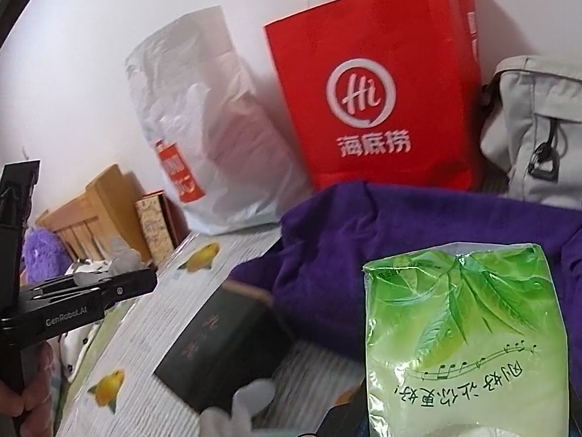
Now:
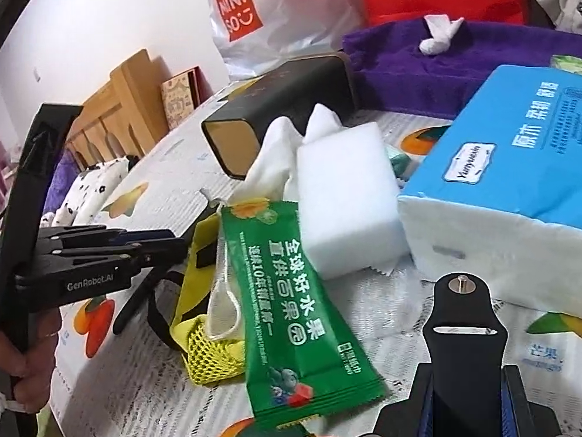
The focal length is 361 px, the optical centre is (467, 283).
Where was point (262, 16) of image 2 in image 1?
[202, 186]
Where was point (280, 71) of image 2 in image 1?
[211, 312]
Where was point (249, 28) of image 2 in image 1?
[193, 196]
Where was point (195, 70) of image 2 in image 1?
[165, 193]
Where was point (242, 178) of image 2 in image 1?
[199, 415]
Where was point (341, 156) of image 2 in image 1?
out of view
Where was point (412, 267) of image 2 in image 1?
out of view
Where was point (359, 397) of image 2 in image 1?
out of view
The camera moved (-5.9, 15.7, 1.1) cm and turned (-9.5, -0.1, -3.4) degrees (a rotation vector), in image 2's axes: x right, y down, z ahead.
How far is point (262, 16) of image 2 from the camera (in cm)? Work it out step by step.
In image 1: (202, 186)
Lens distortion: too large to triangulate
Estimated depth ~ 33.2 cm
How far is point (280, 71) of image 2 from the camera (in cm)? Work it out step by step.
In image 1: (211, 312)
Lens distortion: too large to triangulate
Estimated depth ~ 24.9 cm
